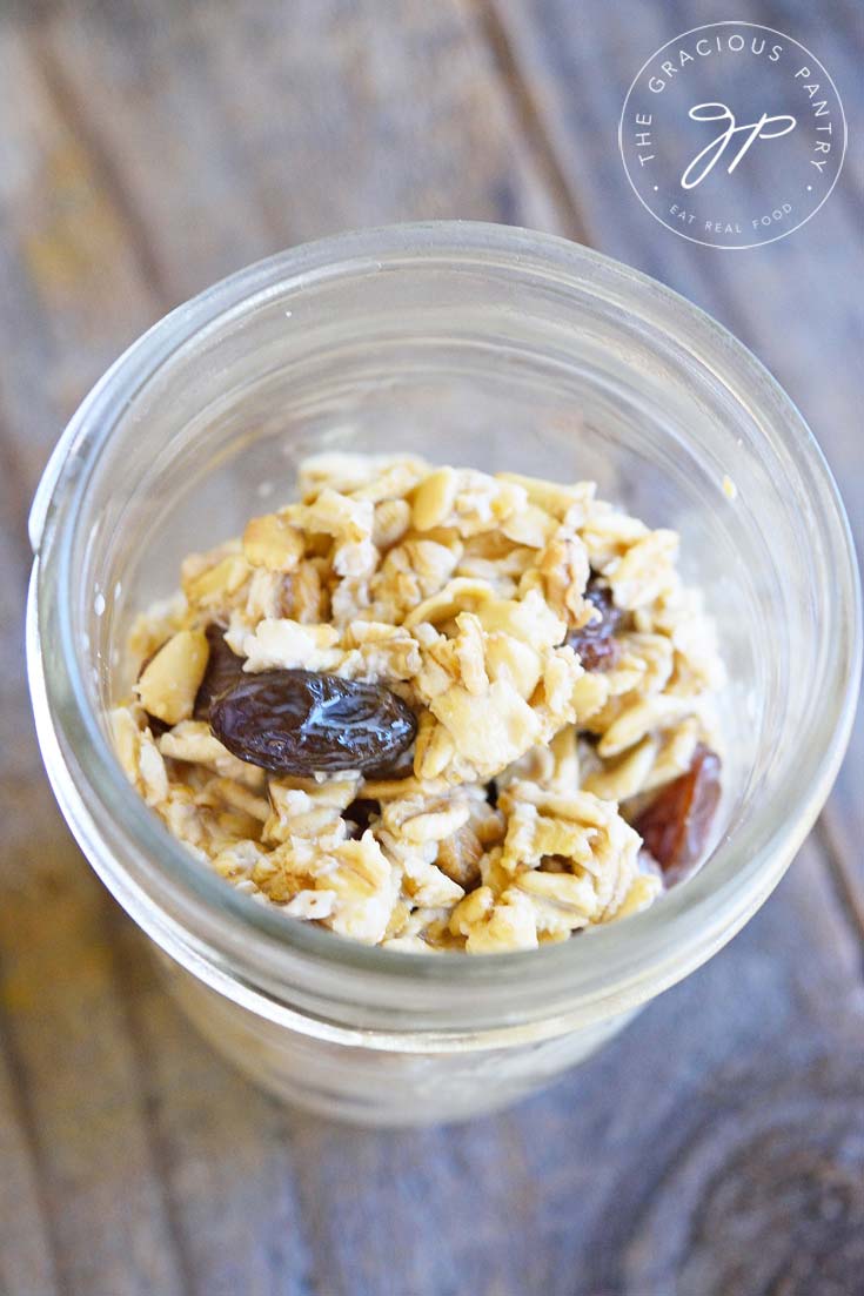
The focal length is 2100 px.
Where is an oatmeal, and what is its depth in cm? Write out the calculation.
Position in the image: (435, 707)
Edges: (134, 687), (715, 729)
Size in pixels = sqrt((715 - 134)^2 + (729 - 687)^2) = 583 px
Real size: about 5.7 cm
Distance = focal length * real size / size in pixels = 2100 * 5.7 / 583 = 20.5 cm
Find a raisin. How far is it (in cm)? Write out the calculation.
Position in the image: (312, 722)
Edges: (211, 714), (415, 732)
Size in pixels = sqrt((415 - 211)^2 + (732 - 714)^2) = 205 px
Real size: about 2.0 cm
Distance = focal length * real size / size in pixels = 2100 * 2.0 / 205 = 20.5 cm
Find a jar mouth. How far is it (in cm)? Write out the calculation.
Position in the image: (280, 934)
Edges: (34, 591), (844, 733)
Size in pixels = sqrt((844 - 34)^2 + (733 - 591)^2) = 822 px
Real size: about 7.7 cm
Distance = focal length * real size / size in pixels = 2100 * 7.7 / 822 = 19.7 cm
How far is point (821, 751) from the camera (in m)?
0.194
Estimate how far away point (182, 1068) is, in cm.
25.7
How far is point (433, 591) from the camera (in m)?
0.210
